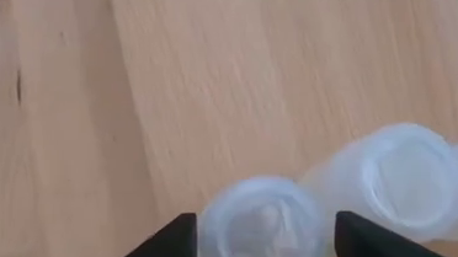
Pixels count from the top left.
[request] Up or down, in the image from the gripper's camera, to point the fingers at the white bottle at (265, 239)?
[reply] down
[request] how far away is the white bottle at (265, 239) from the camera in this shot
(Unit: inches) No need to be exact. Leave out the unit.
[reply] 5
